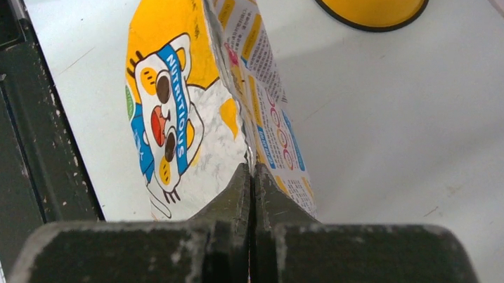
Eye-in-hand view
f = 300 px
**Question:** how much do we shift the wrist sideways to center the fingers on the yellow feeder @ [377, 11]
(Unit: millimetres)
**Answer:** 195 millimetres right or so.

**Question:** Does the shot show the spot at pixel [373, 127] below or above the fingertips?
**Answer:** The spot at pixel [373, 127] appears above the fingertips in the shot.

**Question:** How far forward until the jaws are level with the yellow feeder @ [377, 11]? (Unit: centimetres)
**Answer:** It's 36.8 centimetres.

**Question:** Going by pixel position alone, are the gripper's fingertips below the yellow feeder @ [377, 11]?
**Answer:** Yes.

